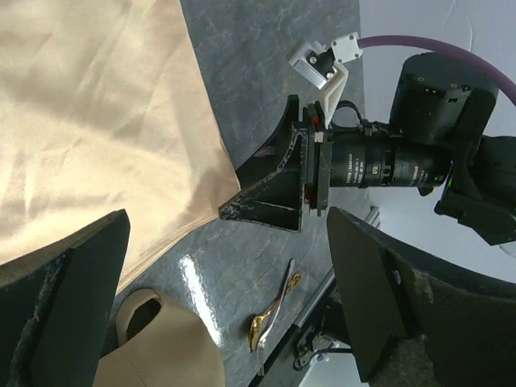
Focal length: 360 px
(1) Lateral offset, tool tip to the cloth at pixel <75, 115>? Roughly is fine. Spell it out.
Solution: Eleven centimetres to the left
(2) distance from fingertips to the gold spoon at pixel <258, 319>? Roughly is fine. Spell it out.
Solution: Thirty-nine centimetres
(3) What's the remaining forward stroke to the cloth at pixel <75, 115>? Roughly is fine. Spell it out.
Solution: Twelve centimetres
